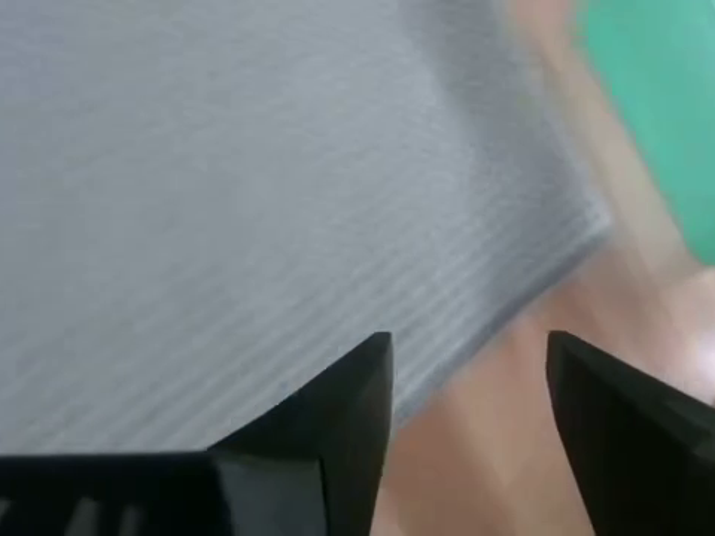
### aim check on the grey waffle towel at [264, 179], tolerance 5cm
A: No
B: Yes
A

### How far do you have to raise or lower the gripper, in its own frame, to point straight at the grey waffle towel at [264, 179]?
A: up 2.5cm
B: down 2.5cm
A

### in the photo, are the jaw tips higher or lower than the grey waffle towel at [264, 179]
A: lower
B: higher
A

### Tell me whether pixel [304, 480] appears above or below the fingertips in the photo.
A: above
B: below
B

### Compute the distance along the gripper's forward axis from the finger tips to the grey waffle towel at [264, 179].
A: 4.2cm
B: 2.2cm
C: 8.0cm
C

